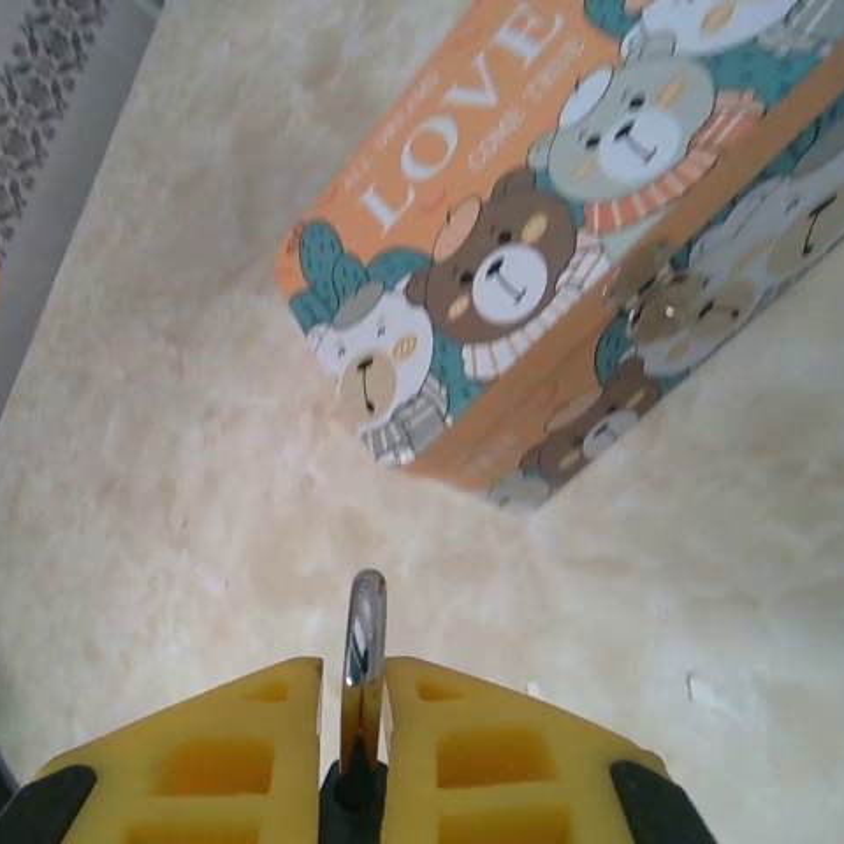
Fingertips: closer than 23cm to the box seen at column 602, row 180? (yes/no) Yes
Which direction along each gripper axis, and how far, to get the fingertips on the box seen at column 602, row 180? 7.2cm right / 5.3cm up / 12.4cm forward
